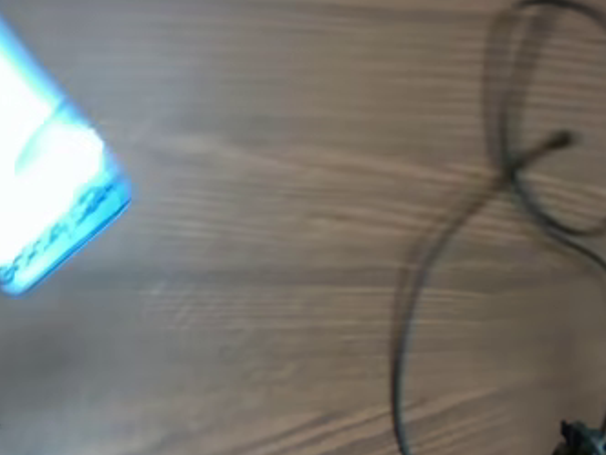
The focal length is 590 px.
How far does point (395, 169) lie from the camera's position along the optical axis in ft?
1.301

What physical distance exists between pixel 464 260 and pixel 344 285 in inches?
4.16

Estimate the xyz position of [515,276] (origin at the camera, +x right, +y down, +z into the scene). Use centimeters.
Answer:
(16.2, 3.8, 45.8)

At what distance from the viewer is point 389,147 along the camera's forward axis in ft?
1.291

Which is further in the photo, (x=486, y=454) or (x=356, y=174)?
(x=486, y=454)

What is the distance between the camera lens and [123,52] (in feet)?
1.003

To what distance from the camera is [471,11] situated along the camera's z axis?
0.430 meters

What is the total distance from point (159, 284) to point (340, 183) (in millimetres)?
130

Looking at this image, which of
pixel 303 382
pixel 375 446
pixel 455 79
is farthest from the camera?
pixel 455 79

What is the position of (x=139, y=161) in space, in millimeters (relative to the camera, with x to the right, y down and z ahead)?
(-86, -34, 310)

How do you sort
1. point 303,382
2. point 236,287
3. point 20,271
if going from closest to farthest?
point 20,271 → point 236,287 → point 303,382

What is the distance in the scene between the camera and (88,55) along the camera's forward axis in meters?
0.297

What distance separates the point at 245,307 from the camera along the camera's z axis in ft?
1.124

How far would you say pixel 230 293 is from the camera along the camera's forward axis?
13.29 inches

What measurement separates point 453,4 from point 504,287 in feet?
0.683

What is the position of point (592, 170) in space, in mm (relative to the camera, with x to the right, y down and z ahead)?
(240, -47, 502)

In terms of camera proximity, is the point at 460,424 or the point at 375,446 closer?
the point at 375,446

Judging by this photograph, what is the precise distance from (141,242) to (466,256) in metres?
0.237

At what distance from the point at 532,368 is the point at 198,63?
0.344 metres

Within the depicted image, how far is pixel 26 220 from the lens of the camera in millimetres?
275

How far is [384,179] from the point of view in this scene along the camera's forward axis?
0.392 m

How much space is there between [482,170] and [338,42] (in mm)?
146

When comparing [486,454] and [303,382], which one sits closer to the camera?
[303,382]
